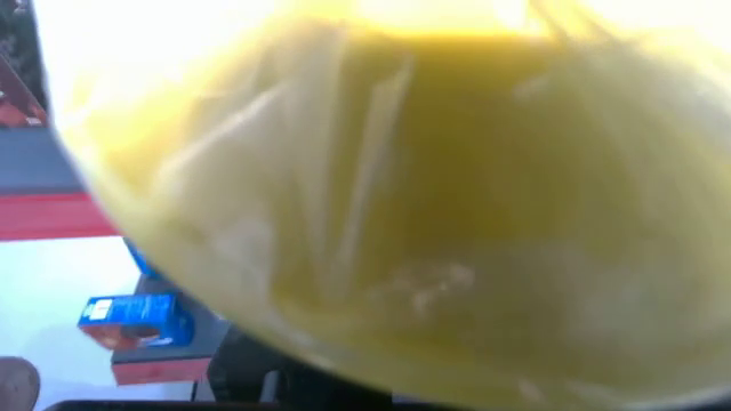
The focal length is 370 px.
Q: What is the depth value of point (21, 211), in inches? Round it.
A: 12
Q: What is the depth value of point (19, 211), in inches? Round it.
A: 12
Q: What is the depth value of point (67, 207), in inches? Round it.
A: 12
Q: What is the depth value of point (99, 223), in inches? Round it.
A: 12
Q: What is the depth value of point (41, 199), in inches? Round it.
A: 12
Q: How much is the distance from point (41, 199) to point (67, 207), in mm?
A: 19
